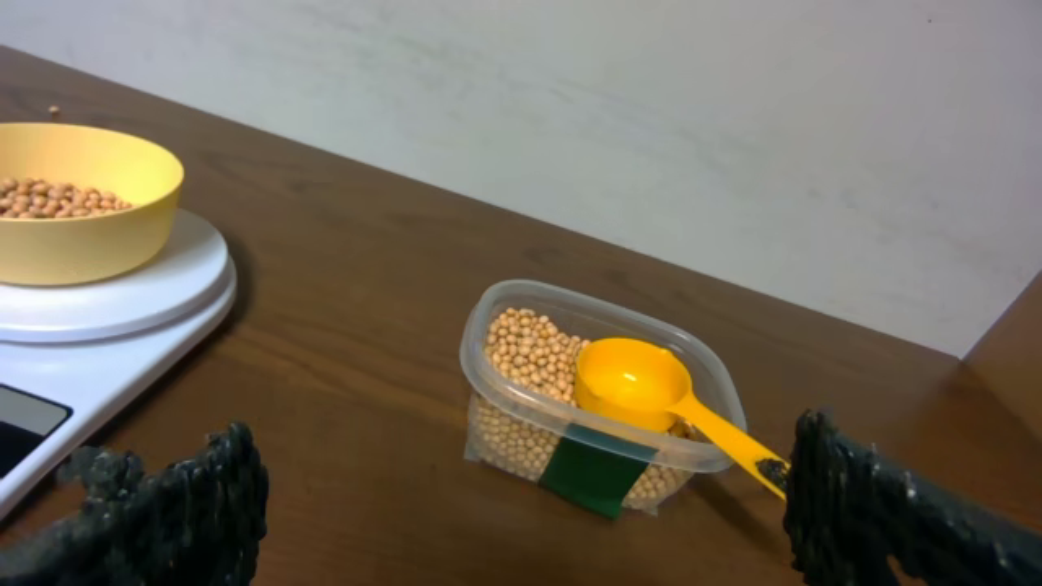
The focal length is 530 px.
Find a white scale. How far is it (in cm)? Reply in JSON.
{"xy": [95, 336], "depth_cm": 26.3}
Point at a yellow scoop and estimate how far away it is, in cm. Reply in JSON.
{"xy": [635, 389], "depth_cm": 30.5}
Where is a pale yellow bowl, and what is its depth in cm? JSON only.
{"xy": [67, 251], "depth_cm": 24.7}
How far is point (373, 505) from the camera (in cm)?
26.1
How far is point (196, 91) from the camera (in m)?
0.58
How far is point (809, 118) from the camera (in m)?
0.55
